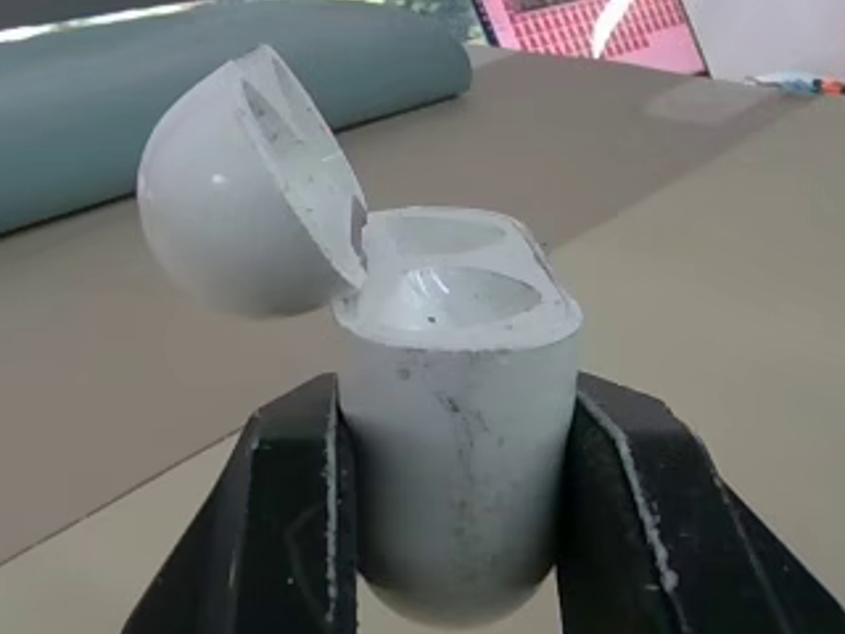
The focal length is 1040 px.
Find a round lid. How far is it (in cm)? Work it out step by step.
Position in the image: (249, 196)
Opposite edges: (189, 93), (305, 309)
Span in the image = √((305 - 189)² + (309 - 93)²) = 245 px
Real span ≈ 2.0 cm
Depth = focal length · real span / span in the image = 1040 · 2.0 / 245 = 8.5 cm
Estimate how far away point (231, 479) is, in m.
0.076
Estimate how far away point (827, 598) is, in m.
0.066
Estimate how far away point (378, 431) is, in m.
0.082
